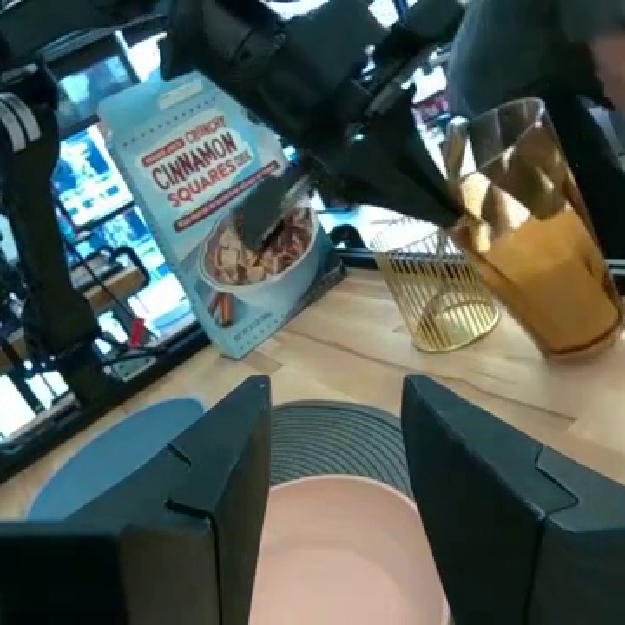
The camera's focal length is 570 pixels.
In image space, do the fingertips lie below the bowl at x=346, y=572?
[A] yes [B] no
[B] no
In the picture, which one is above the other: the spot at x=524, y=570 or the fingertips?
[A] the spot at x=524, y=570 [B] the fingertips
[B] the fingertips
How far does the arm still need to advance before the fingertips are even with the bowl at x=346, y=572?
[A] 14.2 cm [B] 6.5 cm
[A] 14.2 cm
